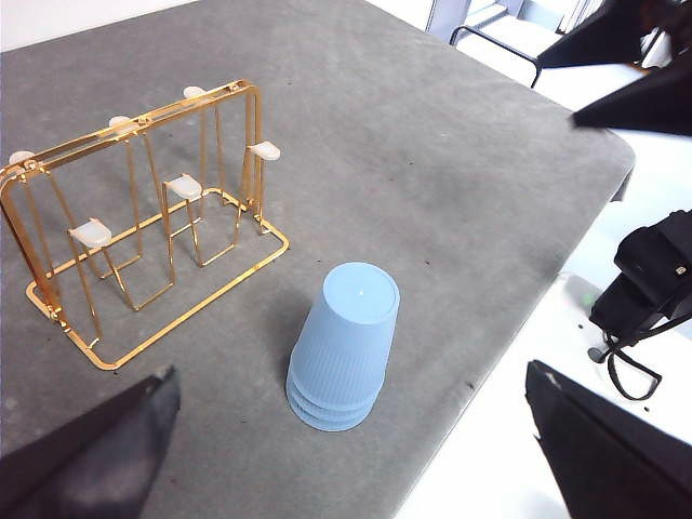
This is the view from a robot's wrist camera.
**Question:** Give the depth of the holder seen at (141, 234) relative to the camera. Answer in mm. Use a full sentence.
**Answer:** Looking through the camera, the holder seen at (141, 234) is about 538 mm away.

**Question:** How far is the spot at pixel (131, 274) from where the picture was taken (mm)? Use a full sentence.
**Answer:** Along the camera's viewing axis, the spot at pixel (131, 274) is 502 mm out.

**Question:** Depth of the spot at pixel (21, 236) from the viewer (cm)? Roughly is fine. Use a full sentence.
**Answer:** Relative to the camera, the spot at pixel (21, 236) sits at a depth of 35 cm.

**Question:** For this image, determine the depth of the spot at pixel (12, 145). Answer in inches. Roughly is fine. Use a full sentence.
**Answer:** The spot at pixel (12, 145) has a depth from the camera of 23 in.

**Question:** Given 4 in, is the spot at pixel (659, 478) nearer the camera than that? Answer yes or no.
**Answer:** Yes.

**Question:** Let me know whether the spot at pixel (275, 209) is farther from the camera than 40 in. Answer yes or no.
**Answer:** No.

